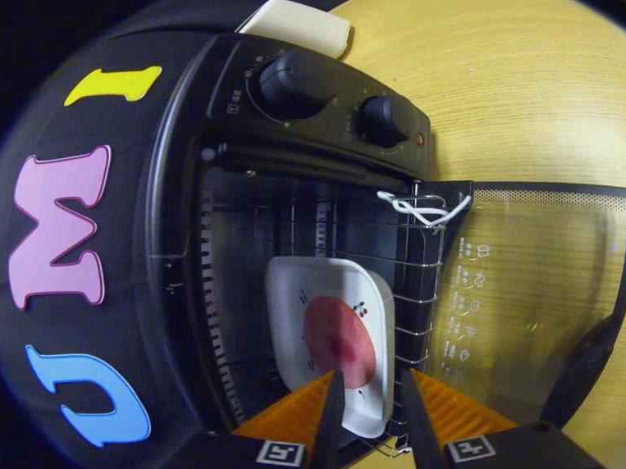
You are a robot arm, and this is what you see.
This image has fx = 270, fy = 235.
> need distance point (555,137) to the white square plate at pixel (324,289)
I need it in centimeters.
21.8 cm
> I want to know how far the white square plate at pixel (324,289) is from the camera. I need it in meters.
0.182 m
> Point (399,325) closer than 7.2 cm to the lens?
no
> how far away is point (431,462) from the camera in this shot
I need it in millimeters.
45 mm
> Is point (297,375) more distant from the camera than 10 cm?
yes
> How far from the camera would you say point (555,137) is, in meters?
0.124 m
